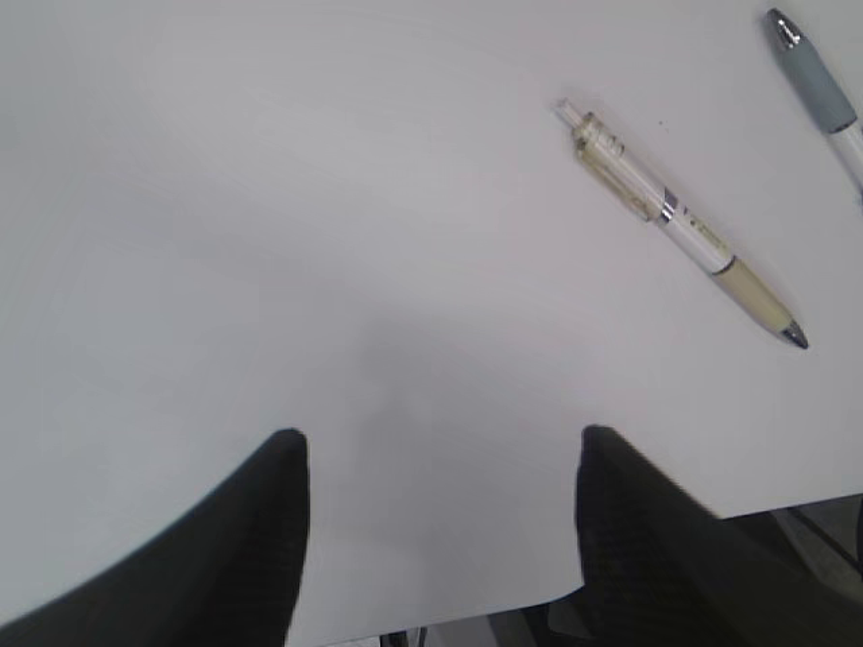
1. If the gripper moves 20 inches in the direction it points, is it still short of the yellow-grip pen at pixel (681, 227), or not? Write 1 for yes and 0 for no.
0
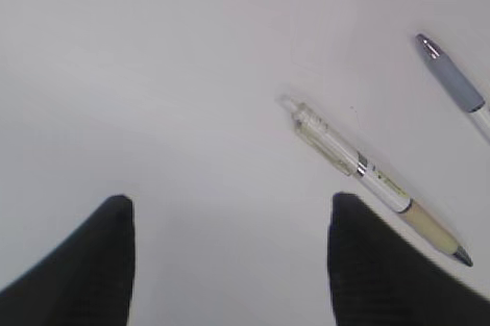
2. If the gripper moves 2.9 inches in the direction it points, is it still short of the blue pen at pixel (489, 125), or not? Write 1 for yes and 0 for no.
1
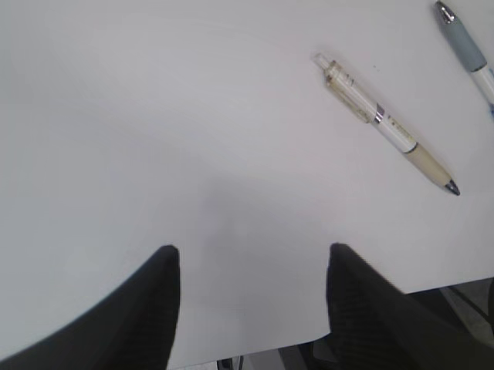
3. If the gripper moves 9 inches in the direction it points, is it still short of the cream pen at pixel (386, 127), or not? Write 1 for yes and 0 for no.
0
